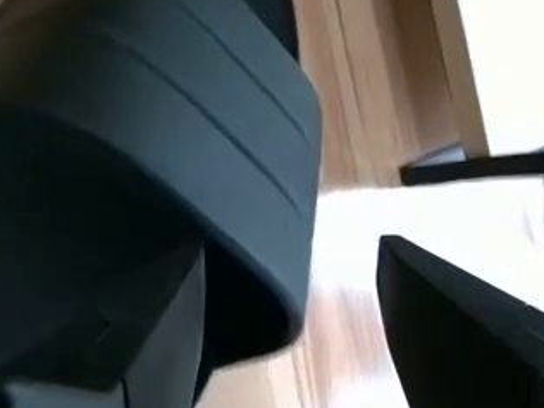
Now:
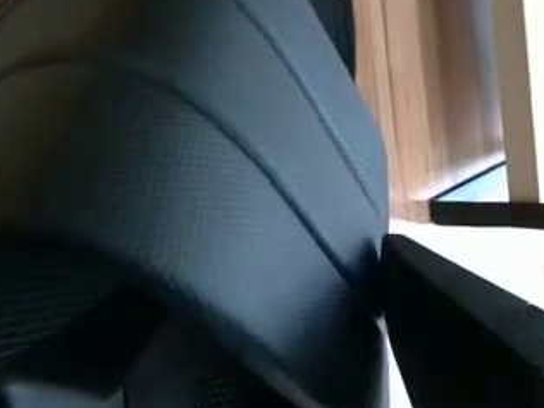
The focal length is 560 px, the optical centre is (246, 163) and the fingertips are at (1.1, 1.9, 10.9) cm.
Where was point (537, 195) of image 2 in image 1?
[488, 148]
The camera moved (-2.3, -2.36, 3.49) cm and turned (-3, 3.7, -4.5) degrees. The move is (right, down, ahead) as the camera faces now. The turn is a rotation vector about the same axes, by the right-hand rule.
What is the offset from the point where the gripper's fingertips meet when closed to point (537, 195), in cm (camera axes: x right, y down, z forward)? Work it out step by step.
Same point in image 1: (488, 148)
Lens distortion: small
Without the rotation = (488, 148) rotated by (3, -3.7, 4.5) degrees = (448, 137)
Disparity in x = 448 - 537 = -89 px
Pixels from centre = 448 - 246 = 202 px
Depth = (focal length · move right - pixels from centre · move ahead) / disparity = (560 · (-2.3) - 202 · 3.49) / (-89) = (-1288 - 704.98) / (-89) = -1992.98 / (-89) = 22.4 cm
Right of the camera = (x - centre x) · depth / focal length = (537 - 246) · 22.4 / 560 = 11.6 cm
Down from the camera = (y - centre y) · depth / focal length = (195 - 163) · 22.4 / 560 = 1.3 cm
From the fingertips = (right, down, depth) - fingertips = (11.6, 1.3, 22.4) - (1.1, 1.9, 10.9) = (10.5, -0.6, 11.5) cm
Is that point where the fingertips would close? no
